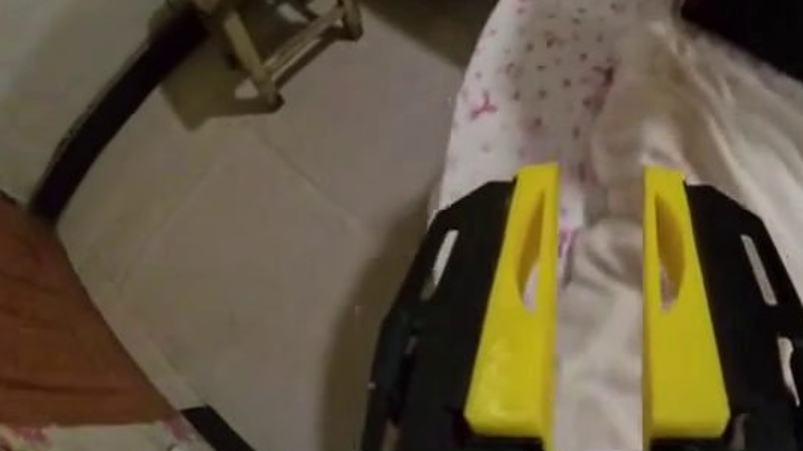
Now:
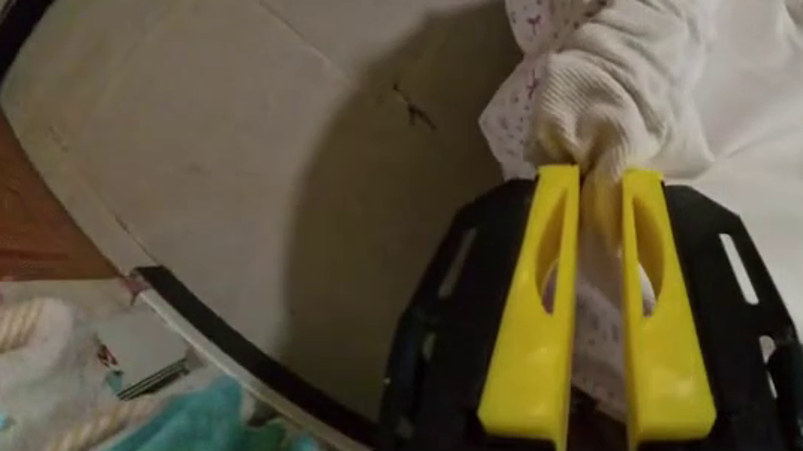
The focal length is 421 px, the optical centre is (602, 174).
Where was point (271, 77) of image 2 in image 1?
[302, 236]
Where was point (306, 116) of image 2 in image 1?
[335, 275]
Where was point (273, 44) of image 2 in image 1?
[302, 203]
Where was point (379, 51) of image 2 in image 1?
[402, 209]
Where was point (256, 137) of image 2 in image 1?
[290, 293]
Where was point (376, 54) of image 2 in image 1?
[400, 212]
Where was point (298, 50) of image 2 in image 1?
[326, 209]
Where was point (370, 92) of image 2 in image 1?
[395, 250]
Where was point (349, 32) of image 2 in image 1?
[373, 190]
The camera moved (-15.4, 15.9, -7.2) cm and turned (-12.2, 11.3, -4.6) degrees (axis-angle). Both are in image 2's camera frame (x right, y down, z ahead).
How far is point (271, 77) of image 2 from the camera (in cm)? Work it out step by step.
In image 1: (302, 236)
Lens distortion: too large to triangulate
Estimated depth ≈ 90.3 cm
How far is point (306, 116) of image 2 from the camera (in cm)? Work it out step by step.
In image 1: (335, 275)
Lens distortion: too large to triangulate
Estimated depth ≈ 94.1 cm
